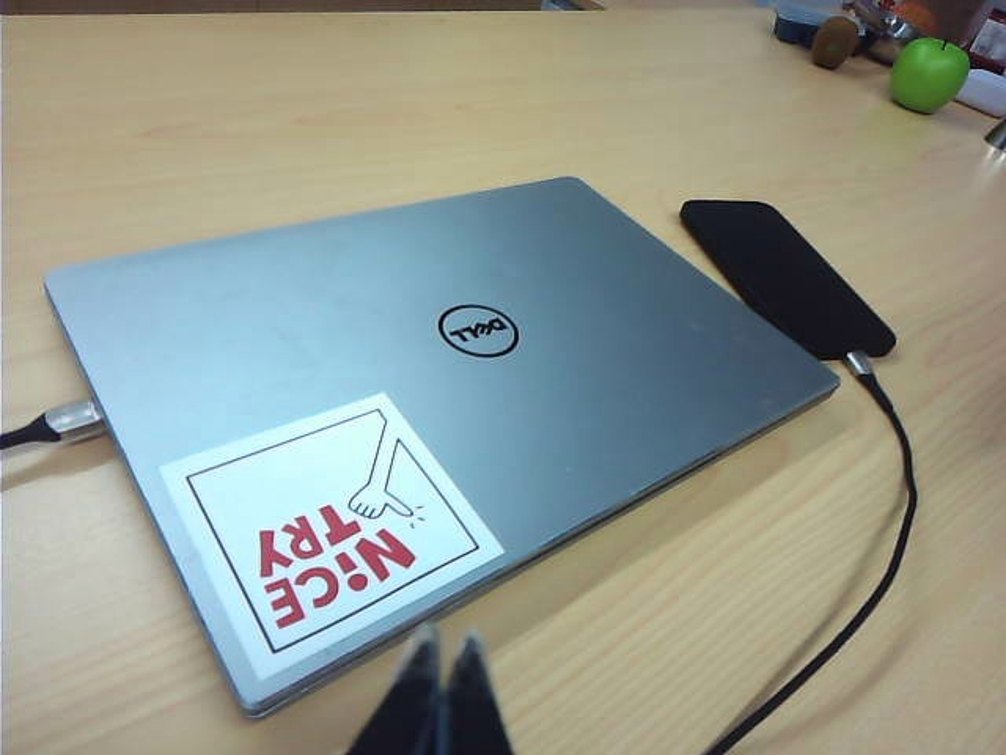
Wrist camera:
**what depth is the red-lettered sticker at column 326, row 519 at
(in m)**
Looks like 0.254 meters.

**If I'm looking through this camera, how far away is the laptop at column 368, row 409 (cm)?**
Estimated at 29.7 centimeters.

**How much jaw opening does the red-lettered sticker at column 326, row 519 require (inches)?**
Roughly 3.5 inches.

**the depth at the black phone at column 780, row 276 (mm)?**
Roughly 471 millimeters from the viewpoint.

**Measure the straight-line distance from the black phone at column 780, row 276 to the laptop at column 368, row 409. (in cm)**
Looks like 30.3 centimeters.

